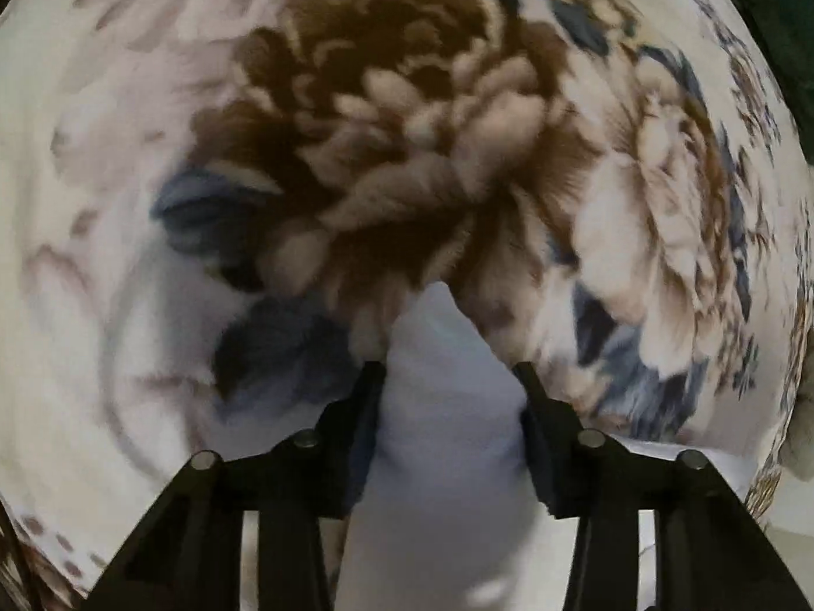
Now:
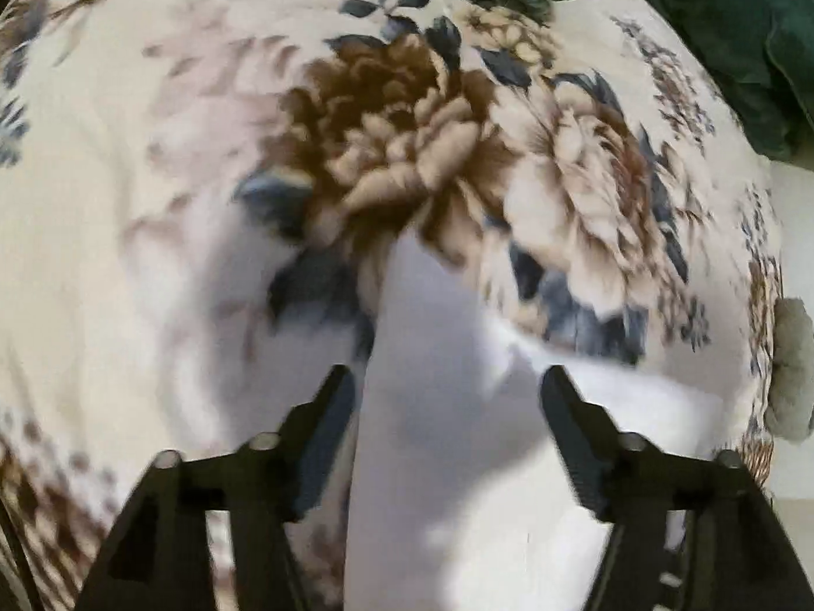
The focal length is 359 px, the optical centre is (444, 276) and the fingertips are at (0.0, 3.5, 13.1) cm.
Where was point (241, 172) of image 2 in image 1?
[166, 170]
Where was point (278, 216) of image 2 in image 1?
[217, 247]
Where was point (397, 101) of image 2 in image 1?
[425, 52]
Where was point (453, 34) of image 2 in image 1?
out of view
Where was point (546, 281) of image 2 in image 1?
[614, 339]
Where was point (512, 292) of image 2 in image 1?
[569, 354]
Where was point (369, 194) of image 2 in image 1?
[372, 203]
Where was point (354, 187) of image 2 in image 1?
[348, 192]
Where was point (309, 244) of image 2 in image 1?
[269, 291]
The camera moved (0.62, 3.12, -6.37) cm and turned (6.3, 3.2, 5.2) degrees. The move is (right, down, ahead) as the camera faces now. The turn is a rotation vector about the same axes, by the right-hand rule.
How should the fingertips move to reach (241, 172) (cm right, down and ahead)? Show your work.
In image 1: (166, 170)
Lens distortion: too large to triangulate
Depth ≈ 13.2 cm
Right of the camera ≈ -8.7 cm
Down from the camera ≈ -4.5 cm
From the fingertips = (right, down, depth) − fingertips = (-8.7, -4.5, 13.2) − (0.0, 3.5, 13.1) = (-8.7, -8.0, 0.1) cm
Between the fingers? no
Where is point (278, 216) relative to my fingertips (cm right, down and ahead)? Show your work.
In image 1: (217, 247)
Lens distortion: too large to triangulate
Depth ≈ 13.8 cm
Right of the camera ≈ -7.0 cm
Down from the camera ≈ -2.5 cm
From the fingertips = (right, down, depth) − fingertips = (-7.0, -2.5, 13.8) − (0.0, 3.5, 13.1) = (-7.0, -6.0, 0.7) cm
Between the fingers? no
